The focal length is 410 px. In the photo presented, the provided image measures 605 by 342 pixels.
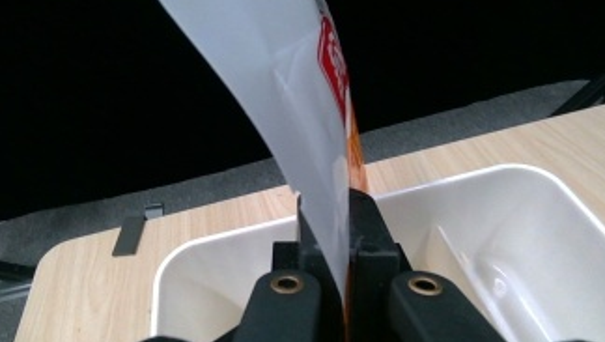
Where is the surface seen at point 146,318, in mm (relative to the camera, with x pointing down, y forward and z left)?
(116, 309, 122)

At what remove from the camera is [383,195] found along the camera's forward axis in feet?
0.795

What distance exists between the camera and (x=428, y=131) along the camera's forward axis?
110.6 centimetres

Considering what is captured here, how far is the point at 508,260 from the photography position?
0.931 feet

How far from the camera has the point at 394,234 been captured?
0.262 m

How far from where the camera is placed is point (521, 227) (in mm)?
265

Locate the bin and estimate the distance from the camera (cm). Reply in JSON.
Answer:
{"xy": [501, 236], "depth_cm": 28.0}

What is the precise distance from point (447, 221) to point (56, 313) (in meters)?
0.314

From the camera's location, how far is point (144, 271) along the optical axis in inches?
13.47

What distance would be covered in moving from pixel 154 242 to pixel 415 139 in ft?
2.831

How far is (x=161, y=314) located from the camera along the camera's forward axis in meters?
0.207

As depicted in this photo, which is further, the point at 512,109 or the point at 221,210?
the point at 512,109

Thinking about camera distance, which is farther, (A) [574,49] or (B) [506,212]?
(A) [574,49]

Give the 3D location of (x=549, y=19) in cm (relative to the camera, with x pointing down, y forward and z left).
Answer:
(-34.8, 96.1, -56.9)

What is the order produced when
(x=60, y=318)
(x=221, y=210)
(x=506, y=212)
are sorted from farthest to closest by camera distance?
1. (x=221, y=210)
2. (x=60, y=318)
3. (x=506, y=212)

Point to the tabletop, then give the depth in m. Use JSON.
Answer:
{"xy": [83, 253], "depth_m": 0.367}

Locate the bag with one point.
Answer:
(288, 85)

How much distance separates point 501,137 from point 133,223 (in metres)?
0.365

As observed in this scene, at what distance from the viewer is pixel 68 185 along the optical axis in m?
1.058

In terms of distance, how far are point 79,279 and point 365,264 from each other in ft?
1.139
